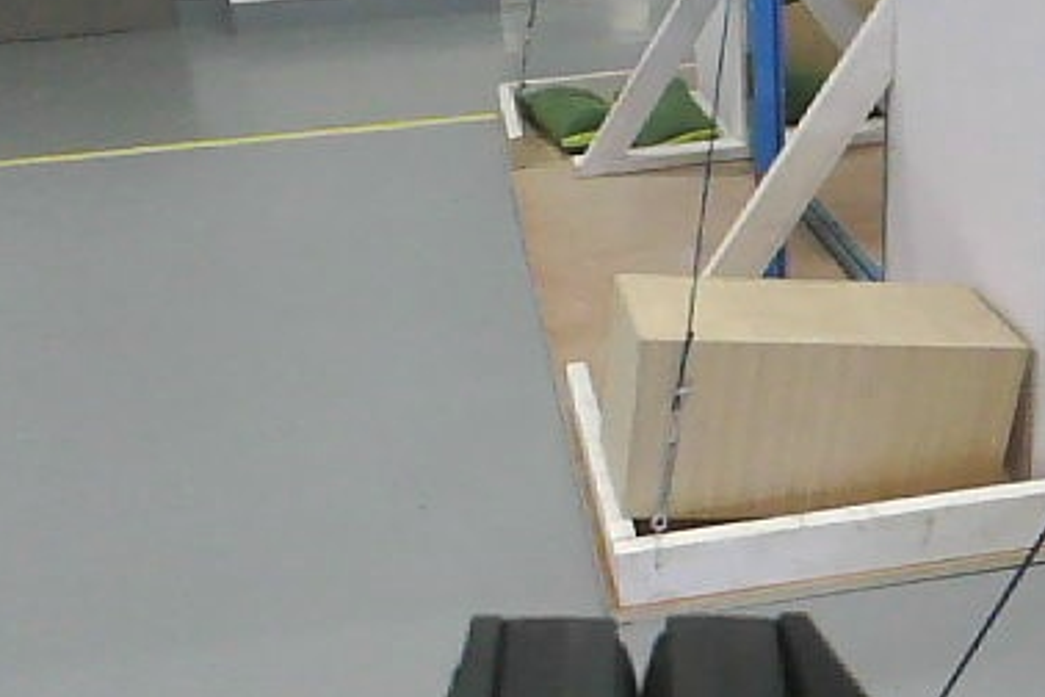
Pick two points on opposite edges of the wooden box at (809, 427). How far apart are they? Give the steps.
Real size ≈ 28.5 cm
Endpoints: (807, 510), (815, 283)
Apparent size = √((815 − 807)² + (510 − 283)²) = 227 px
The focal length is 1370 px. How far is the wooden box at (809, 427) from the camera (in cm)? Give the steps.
Depth = focal length × real size ÷ apparent size = 1370 × 28.5 ÷ 227 = 172.0 cm
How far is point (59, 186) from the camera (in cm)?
337.5
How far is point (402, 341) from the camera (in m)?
2.396
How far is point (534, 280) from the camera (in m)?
2.567
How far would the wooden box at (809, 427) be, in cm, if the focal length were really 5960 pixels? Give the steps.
Depth = focal length × real size ÷ apparent size = 5960 × 28.5 ÷ 227 = 748.3 cm
